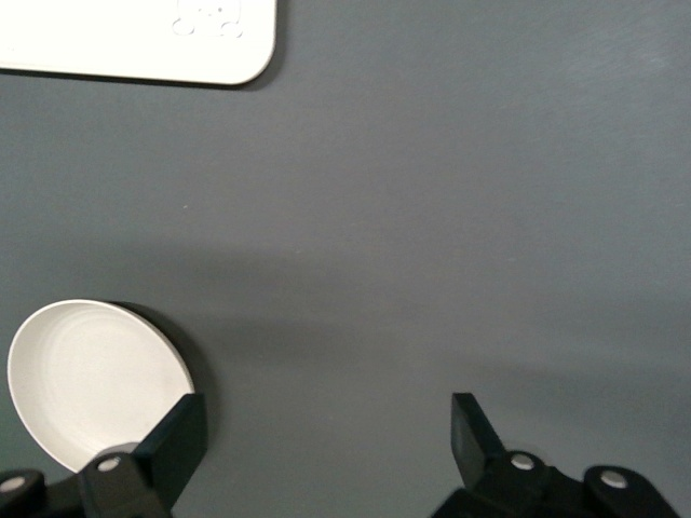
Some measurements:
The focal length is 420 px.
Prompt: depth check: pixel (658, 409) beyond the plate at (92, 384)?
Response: Nope.

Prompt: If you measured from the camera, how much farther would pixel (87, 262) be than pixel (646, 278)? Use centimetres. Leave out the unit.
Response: 7.6

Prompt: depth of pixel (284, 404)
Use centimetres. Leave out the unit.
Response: 40.1

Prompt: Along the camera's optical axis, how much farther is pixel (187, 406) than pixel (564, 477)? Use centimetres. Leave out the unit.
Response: 3.5

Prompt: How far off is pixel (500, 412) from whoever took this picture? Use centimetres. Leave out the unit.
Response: 36.8

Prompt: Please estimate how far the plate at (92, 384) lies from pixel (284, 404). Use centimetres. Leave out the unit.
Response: 20.6

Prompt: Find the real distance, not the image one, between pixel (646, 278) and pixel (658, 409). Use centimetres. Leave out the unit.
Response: 11.6

